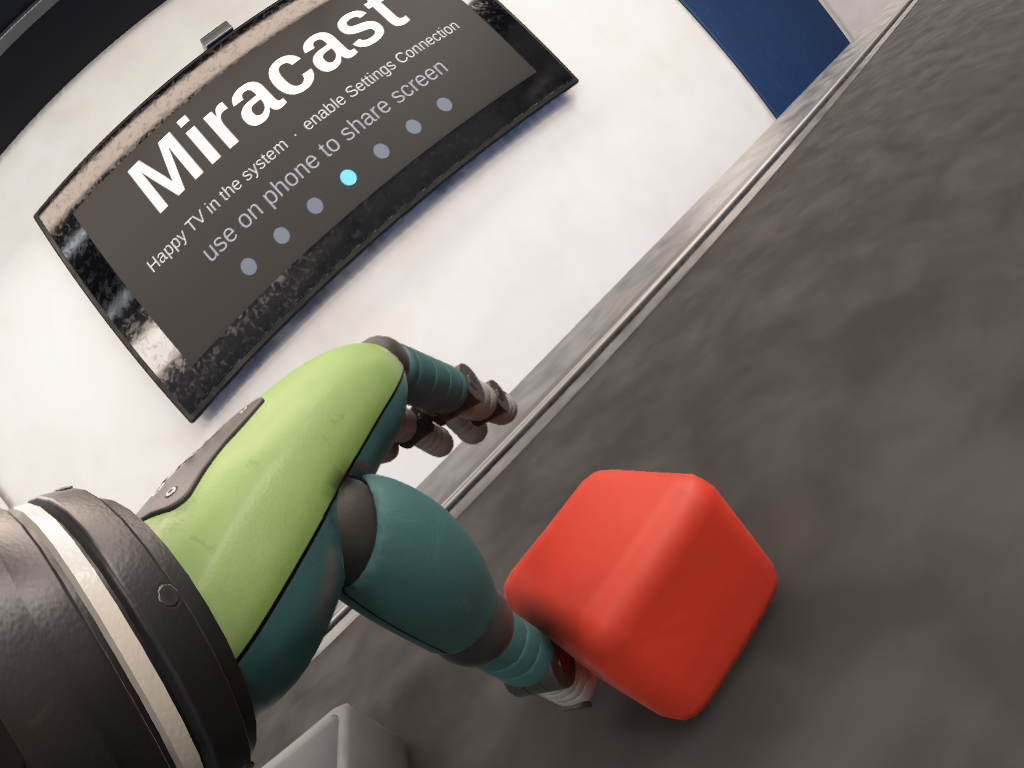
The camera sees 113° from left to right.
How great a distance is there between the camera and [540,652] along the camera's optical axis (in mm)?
128

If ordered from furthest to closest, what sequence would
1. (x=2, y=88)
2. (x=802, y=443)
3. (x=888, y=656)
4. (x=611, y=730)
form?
(x=2, y=88) → (x=802, y=443) → (x=611, y=730) → (x=888, y=656)

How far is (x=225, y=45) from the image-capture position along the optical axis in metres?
1.774

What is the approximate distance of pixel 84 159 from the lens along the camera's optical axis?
63.97 inches

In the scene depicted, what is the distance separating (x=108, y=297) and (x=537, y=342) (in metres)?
1.940

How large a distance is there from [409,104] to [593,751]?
7.809 ft

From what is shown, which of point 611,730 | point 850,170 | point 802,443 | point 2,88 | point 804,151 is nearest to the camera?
point 611,730

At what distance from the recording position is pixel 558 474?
0.337 metres

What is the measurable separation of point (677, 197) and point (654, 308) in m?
2.439

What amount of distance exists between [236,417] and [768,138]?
2.832ft

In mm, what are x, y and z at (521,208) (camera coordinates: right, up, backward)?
(44, 818, -2328)

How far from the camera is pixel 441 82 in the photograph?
6.798ft

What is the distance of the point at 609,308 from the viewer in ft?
2.008

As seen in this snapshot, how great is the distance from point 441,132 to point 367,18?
726 millimetres

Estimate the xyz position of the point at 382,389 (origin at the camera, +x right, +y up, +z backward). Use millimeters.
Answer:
(-30, -1, -119)

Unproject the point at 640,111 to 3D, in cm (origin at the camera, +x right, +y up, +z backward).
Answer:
(69.9, 148.2, -250.0)

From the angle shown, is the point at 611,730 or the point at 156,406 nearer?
the point at 611,730

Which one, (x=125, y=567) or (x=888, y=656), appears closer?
(x=125, y=567)

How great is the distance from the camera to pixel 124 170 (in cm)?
168.2

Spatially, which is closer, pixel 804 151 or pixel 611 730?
pixel 611 730

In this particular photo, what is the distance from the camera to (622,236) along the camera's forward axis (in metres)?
2.482

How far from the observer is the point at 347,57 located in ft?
6.374

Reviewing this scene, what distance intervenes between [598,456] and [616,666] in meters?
0.204
